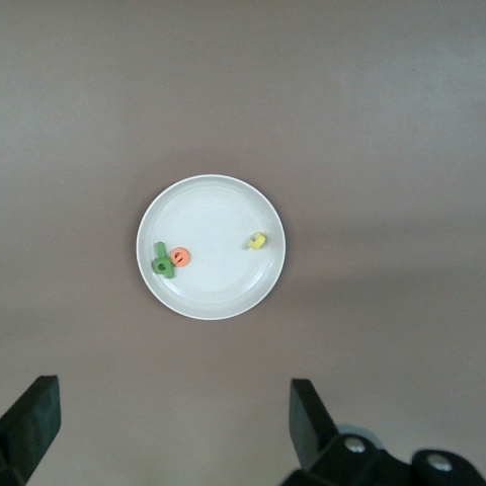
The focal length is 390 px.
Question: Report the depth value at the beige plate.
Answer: About 55.4 centimetres.

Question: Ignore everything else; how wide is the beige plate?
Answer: My estimate is 19.9 centimetres.

